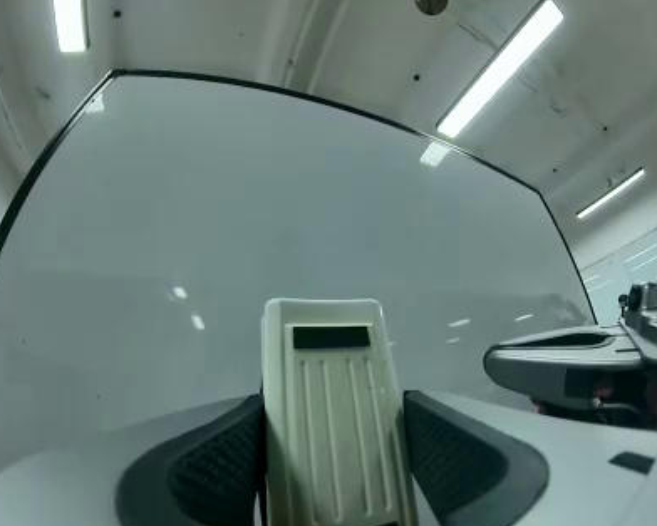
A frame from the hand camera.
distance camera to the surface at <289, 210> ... 31.1 cm.
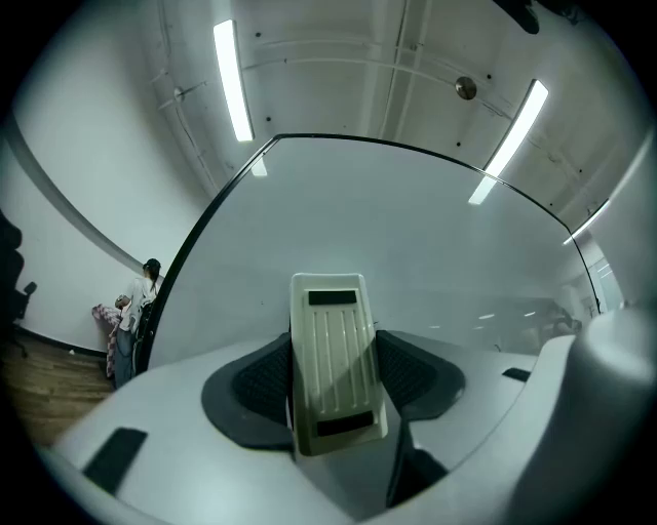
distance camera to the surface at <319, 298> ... 9.6 cm.
